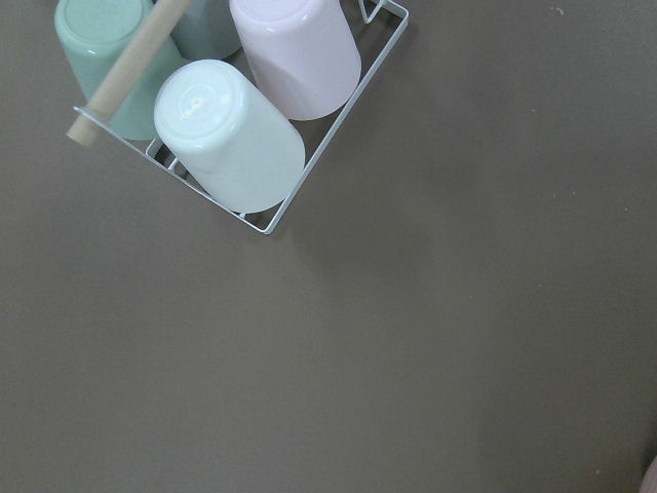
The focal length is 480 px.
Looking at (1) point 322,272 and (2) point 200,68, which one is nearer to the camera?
(2) point 200,68

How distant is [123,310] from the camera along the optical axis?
0.413 metres

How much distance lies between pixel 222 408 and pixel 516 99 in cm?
35.5

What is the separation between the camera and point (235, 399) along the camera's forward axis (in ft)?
1.295

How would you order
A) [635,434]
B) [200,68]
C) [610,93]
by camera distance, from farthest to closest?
1. [610,93]
2. [635,434]
3. [200,68]

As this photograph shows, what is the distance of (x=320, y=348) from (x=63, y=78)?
0.346m

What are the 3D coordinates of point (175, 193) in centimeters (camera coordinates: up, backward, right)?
(4.9, -42.1, -13.6)

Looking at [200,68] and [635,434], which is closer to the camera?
[200,68]

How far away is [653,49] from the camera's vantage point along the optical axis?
0.392m

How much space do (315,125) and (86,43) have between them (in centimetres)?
19.2

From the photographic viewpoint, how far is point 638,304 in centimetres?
37.0

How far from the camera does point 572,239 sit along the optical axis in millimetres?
381

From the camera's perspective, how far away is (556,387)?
37.0cm

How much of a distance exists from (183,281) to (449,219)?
231 millimetres

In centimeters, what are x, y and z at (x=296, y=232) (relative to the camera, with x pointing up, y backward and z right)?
(1.4, -40.6, -2.8)

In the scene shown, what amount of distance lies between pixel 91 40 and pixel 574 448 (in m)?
0.430

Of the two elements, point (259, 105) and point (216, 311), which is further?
point (216, 311)

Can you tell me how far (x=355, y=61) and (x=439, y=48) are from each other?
0.129m

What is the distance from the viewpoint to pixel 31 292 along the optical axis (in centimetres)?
42.4

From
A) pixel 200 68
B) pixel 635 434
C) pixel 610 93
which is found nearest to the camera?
pixel 200 68

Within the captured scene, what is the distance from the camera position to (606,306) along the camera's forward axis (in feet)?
1.223

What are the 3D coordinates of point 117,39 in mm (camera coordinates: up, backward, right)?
(118, -268, -119)

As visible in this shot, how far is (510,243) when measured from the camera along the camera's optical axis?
0.386 meters
